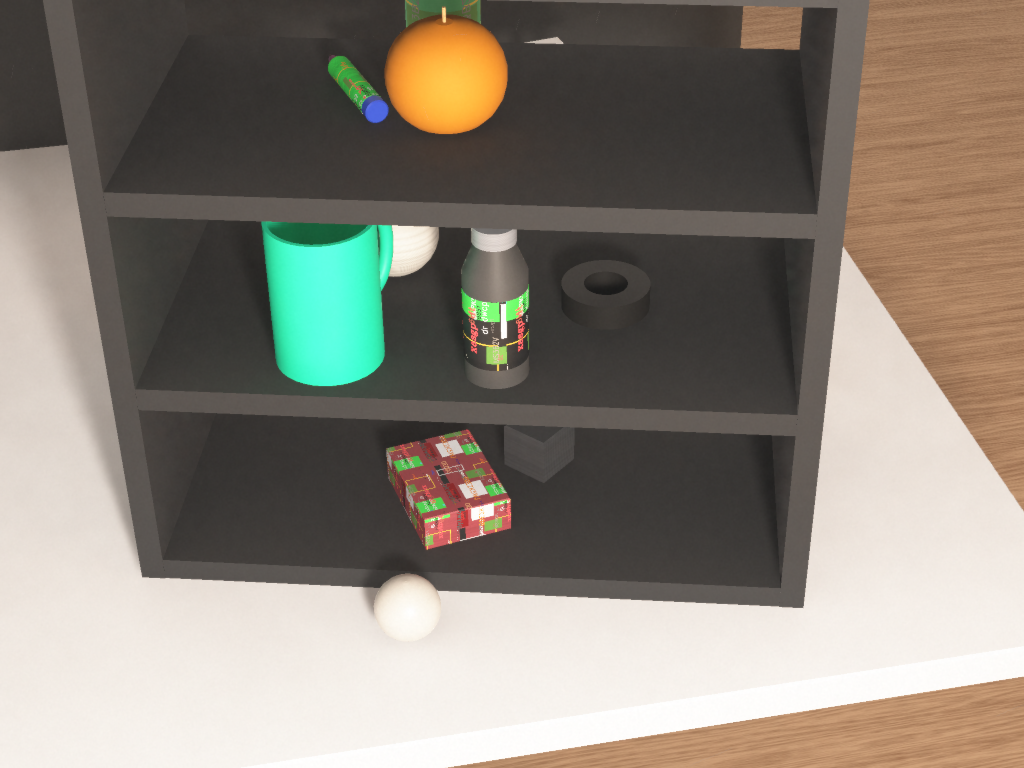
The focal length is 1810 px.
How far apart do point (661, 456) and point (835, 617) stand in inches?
8.03

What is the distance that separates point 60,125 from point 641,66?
82.2cm

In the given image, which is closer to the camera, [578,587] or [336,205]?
[336,205]

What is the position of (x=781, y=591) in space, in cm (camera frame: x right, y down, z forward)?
(19.3, 14.9, 130.2)

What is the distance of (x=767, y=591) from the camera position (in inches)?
51.32

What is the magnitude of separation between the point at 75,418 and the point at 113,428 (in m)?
0.04

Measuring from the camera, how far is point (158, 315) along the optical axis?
1.30 m

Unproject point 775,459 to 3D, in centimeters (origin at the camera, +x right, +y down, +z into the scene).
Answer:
(20.3, 5.8, 140.0)

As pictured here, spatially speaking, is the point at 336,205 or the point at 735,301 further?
the point at 735,301

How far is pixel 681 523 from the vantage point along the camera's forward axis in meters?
1.36

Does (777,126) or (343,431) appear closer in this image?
(777,126)

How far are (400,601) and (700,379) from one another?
0.26 m

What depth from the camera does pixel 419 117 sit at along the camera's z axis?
1.18 meters

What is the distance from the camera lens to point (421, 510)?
1331 mm

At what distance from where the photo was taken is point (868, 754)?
2050 mm

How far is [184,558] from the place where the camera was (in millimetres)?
1335

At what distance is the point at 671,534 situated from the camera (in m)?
1.35
